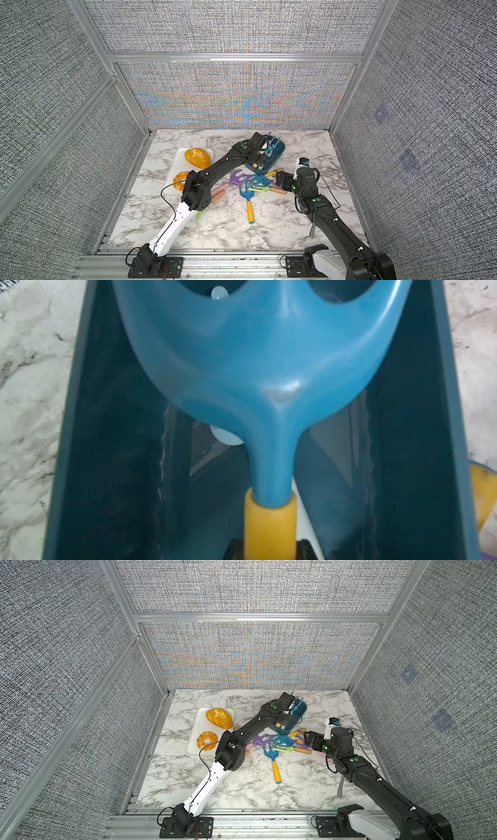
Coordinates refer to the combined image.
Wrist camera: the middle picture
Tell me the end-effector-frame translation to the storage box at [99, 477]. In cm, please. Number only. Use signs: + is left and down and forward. (7.9, -1.5, 2.4)
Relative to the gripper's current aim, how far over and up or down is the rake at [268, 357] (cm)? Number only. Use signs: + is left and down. (0.0, -7.4)
